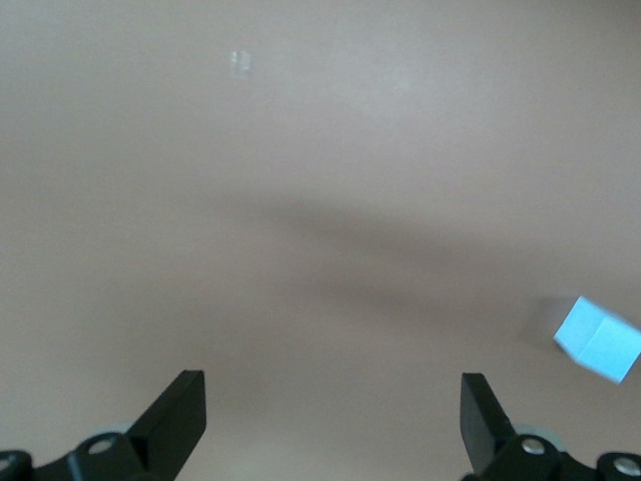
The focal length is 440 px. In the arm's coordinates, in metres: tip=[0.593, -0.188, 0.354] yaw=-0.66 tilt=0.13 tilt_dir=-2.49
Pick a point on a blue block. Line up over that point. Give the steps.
Blue block: at (601, 341)
Where the gripper would land: (362, 205)
Gap right in the picture ≈ 0.262 m
Gap up in the picture ≈ -0.145 m
Picture right, in the arm's axes = (cos(yaw), sin(yaw)) = (cos(-0.66), sin(-0.66)) = (0.790, -0.613)
Picture up, in the arm's axes = (-sin(yaw), cos(yaw)) = (0.613, 0.790)
Move = gap right × picture right + gap up × picture up = 0.262 × (0.790, -0.613) + (-0.145) × (0.613, 0.790) = (0.118, -0.275) m
Target = tip + move = (0.593, -0.188) + (0.118, -0.275) = (0.711, -0.463) m
Length of the move = √(0.118² + (-0.275)²) = 0.299 m
Already lined up (within 0.02 m)? 0.299 ≥ 0.02, so no
